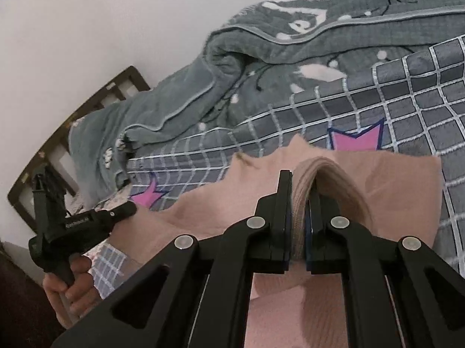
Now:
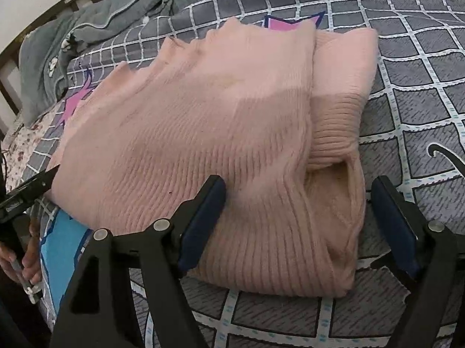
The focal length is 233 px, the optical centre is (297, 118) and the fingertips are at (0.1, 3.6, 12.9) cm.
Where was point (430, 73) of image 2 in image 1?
out of view
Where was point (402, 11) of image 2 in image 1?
[454, 103]
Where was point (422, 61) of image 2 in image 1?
out of view
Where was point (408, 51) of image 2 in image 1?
out of view
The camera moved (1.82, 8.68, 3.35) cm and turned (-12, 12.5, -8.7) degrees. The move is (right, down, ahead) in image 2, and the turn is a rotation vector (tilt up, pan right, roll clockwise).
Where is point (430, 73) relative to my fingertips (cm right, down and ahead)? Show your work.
In image 1: out of view, so can't triangulate
Depth ≈ 16.0 cm
Right of the camera ≈ 10.5 cm
Down from the camera ≈ -3.5 cm
Offset = (right, down, depth) − fingertips = (10.5, -3.5, 16.0) − (0.1, 3.6, 12.9) = (10.4, -7.1, 3.1) cm
If I closed now, would that point be between the fingertips? no
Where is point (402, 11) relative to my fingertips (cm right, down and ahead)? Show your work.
In image 1: (454, 103)
Lens distortion: too large to triangulate
Depth ≈ 24.3 cm
Right of the camera ≈ 12.9 cm
Down from the camera ≈ -13.2 cm
Offset = (right, down, depth) − fingertips = (12.9, -13.2, 24.3) − (0.1, 3.6, 12.9) = (12.8, -16.8, 11.4) cm
If I closed now, would that point be between the fingertips? no
